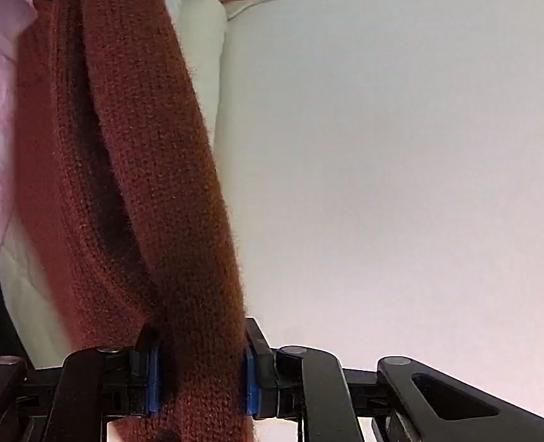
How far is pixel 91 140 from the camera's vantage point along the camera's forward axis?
116 mm

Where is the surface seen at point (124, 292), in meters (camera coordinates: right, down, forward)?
(-0.038, 0.019, 0.117)

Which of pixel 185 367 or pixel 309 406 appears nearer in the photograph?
pixel 309 406

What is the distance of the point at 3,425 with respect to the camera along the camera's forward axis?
6.4cm

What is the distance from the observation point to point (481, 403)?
0.074 m

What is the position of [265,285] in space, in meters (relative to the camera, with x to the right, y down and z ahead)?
(-0.012, 0.116, 0.852)

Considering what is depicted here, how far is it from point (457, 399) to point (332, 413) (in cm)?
2.4

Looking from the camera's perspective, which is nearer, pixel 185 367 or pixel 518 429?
pixel 518 429

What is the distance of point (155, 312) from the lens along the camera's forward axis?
112 millimetres

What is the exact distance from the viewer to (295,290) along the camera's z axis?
82.3 centimetres

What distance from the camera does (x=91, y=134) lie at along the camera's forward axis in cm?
11.6

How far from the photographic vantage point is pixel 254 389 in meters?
0.099

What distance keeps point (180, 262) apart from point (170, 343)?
20 millimetres

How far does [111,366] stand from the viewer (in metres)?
0.090

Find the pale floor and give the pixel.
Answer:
[454, 157]

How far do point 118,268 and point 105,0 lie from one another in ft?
0.235
